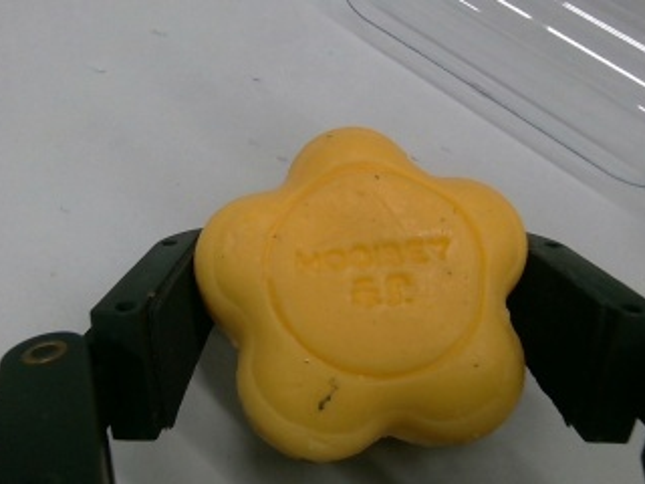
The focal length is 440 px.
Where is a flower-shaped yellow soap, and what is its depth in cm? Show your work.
Pixel: (359, 265)
Edges: (209, 312), (521, 269)
Apparent size = √((521 − 209)² + (312 − 269)²) = 315 px
Physical size ≈ 5.1 cm
Depth = focal length × physical size ÷ apparent size = 440 × 5.1 ÷ 315 = 7.1 cm
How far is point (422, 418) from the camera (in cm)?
7.0
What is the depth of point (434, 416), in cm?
7.0
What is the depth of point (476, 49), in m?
0.143
